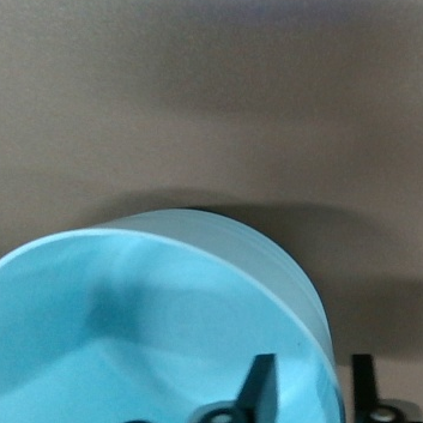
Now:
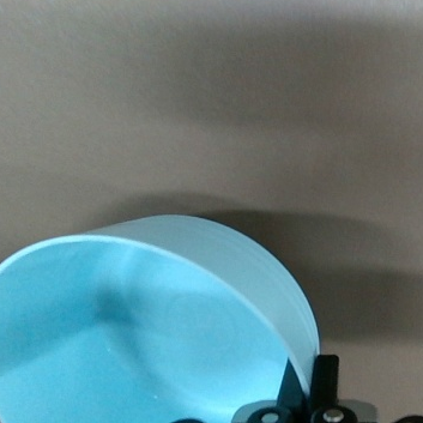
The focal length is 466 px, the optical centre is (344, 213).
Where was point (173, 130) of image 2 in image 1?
[84, 57]
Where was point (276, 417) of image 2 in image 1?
on the gripper
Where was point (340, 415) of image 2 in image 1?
on the gripper
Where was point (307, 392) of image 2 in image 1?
on the gripper
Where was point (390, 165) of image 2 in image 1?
[336, 88]
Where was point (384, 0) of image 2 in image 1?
out of view
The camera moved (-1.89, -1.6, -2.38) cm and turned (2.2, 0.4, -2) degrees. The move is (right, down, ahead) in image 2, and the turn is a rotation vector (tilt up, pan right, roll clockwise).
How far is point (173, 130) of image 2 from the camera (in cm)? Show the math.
Same point in image 1: (84, 57)
Lens distortion: small
Without the rotation = (84, 57) rotated by (-2.2, -0.4, 2) degrees = (88, 67)
Disparity in x = 88 - 173 = -85 px
Pixels from centre = 88 - 344 = -256 px
Depth = (focal length * move right - pixels from centre * move ahead) / disparity = (466 * (-1.89) - (-256) * (-2.38)) / (-85) = (-880.74 - 609.28) / (-85) = -1490.02 / (-85) = 17.5 cm
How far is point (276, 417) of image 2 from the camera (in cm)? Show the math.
Same point in image 1: it moves with the camera, so can't triangulate
Depth by eye: about 11.7 cm
